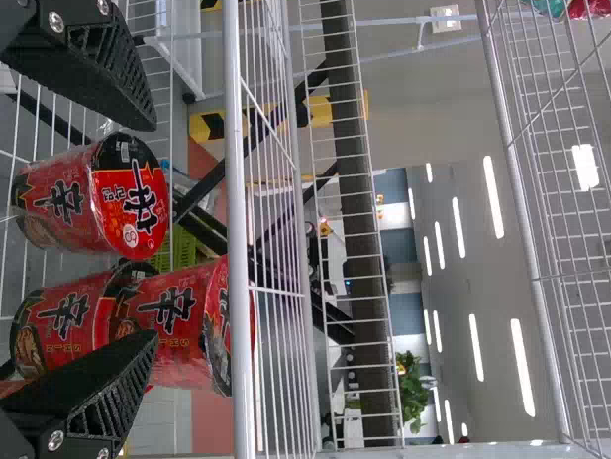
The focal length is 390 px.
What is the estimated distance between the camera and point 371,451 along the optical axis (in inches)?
17.49

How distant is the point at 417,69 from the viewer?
1.590m

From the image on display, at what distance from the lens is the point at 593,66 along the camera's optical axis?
1458 millimetres

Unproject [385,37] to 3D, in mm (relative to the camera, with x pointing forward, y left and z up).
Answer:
(1652, -343, 825)

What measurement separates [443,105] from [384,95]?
0.265m

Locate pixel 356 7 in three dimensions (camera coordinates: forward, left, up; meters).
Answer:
(1.712, -0.224, 0.987)

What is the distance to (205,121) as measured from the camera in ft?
5.654

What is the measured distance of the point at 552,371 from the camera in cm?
42.6

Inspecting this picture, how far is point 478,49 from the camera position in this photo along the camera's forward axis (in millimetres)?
1564

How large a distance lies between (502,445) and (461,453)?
0.046m

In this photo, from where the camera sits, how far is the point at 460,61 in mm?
1565

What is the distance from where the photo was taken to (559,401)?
41.9 centimetres

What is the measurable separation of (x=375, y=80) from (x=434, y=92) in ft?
0.797

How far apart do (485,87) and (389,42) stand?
44.3 cm

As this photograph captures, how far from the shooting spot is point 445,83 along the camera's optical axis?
155.7 centimetres

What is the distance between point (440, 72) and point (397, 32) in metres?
0.269

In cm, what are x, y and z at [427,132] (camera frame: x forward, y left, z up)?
(185.2, -58.3, 46.6)
